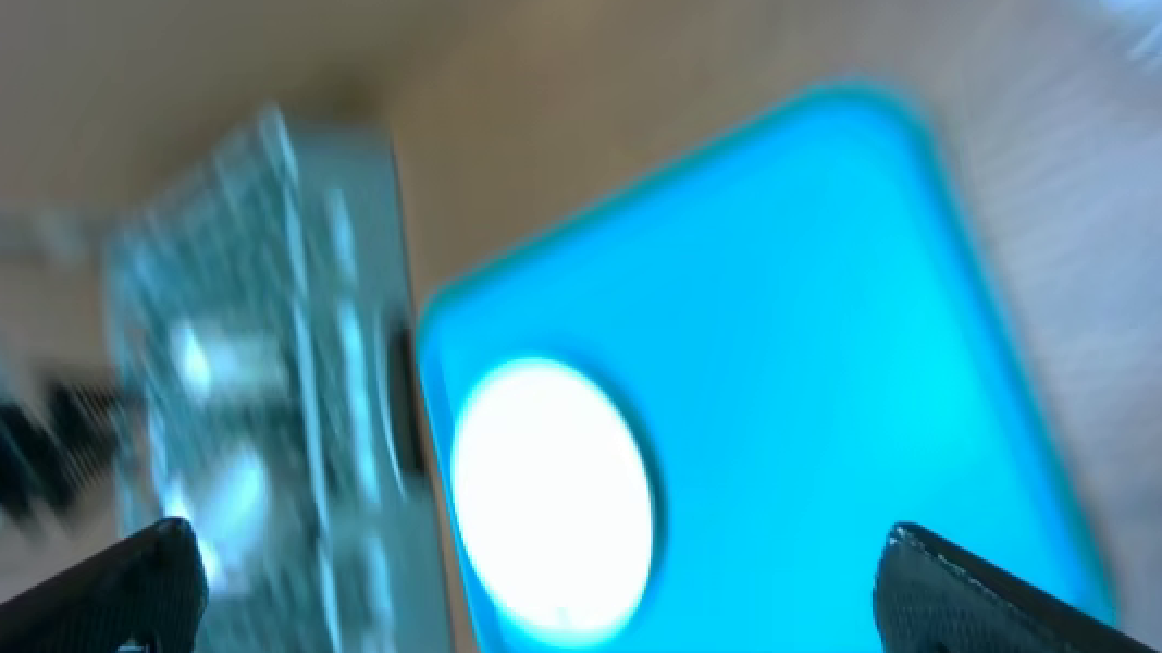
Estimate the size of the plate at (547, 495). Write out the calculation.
Actual size ≈ 20.4 cm
Edge pixels: (537, 359), (568, 645)
Apparent size = √((568 - 537)² + (645 - 359)²) = 288 px
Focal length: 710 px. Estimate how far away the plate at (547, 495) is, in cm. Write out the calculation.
Distance from the camera = focal length · actual size / apparent size = 710 · 20.4 / 288 = 50.3 cm
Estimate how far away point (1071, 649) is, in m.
0.061
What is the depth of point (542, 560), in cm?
51.3
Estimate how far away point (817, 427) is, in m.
0.383
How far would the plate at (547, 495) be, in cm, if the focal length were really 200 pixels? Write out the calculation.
Distance from the camera = focal length · actual size / apparent size = 200 · 20.4 / 288 = 14.2 cm
